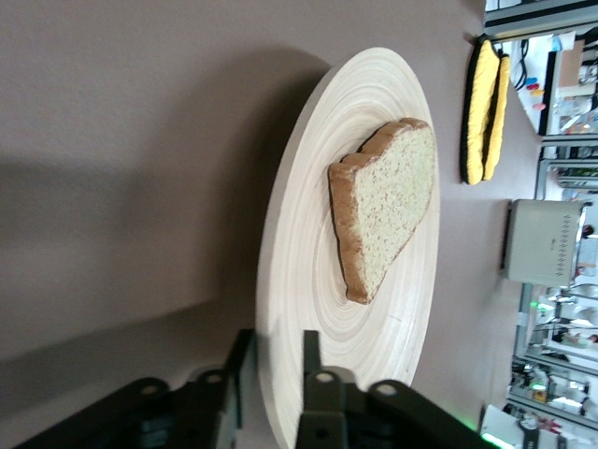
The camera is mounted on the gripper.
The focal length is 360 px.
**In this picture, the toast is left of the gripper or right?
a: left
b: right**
b

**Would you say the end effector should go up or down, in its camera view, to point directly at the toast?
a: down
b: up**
b

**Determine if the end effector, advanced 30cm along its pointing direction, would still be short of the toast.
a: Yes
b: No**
b

